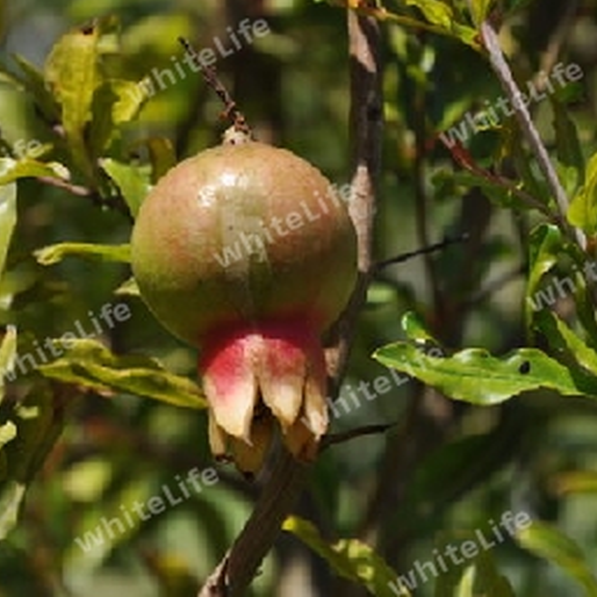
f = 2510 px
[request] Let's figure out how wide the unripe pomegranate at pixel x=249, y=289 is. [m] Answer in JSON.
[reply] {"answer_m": 0.046}
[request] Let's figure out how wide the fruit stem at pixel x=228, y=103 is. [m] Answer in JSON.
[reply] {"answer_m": 0.003}
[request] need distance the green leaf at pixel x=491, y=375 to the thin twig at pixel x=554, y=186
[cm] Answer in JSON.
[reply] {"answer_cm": 4.4}
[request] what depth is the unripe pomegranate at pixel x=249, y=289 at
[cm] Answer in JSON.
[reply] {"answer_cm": 54.3}
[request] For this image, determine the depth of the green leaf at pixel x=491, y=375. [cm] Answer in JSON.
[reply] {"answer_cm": 55.6}
